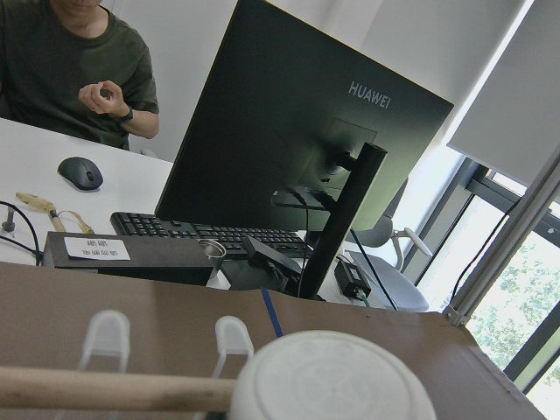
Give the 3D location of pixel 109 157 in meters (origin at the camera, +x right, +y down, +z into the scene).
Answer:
(-0.428, -0.129, 1.012)

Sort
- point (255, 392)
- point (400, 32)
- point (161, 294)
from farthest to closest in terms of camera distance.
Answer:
point (400, 32), point (161, 294), point (255, 392)

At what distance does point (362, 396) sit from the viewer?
142 millimetres

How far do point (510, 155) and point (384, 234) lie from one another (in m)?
0.713

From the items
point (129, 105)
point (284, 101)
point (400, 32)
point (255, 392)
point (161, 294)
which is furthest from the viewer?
point (400, 32)

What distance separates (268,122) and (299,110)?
0.169 ft

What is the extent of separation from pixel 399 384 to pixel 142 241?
54.3 cm

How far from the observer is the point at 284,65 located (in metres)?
0.527

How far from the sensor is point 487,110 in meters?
2.064

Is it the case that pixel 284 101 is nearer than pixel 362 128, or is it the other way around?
pixel 284 101

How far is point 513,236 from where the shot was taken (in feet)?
2.131

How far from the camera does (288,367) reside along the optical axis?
0.485 feet

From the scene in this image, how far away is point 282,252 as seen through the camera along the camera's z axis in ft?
2.946

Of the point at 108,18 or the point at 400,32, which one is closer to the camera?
the point at 108,18

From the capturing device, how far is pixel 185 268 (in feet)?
2.019

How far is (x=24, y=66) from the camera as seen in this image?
3.626 feet

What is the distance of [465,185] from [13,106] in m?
2.216

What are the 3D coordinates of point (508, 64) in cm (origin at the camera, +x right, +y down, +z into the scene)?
(113.1, -71.8, 200.5)

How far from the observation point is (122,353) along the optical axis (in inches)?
7.66

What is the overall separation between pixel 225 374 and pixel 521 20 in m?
2.305

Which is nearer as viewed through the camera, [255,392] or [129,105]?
[255,392]

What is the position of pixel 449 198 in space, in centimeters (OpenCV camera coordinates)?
(98.5, -6.2, 236.9)

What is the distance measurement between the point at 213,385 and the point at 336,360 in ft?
0.184
